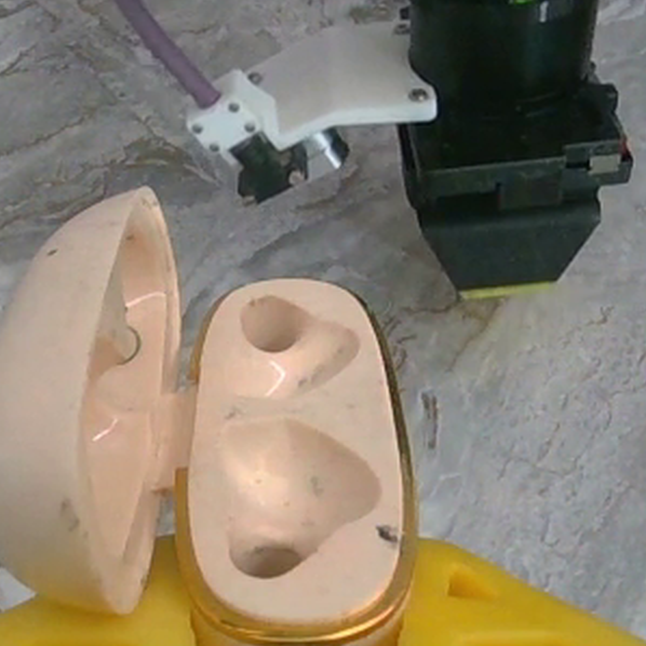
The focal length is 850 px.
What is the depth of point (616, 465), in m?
0.299
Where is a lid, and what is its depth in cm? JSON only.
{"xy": [72, 448], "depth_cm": 6.6}
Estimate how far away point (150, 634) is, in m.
0.071
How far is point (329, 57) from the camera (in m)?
0.261
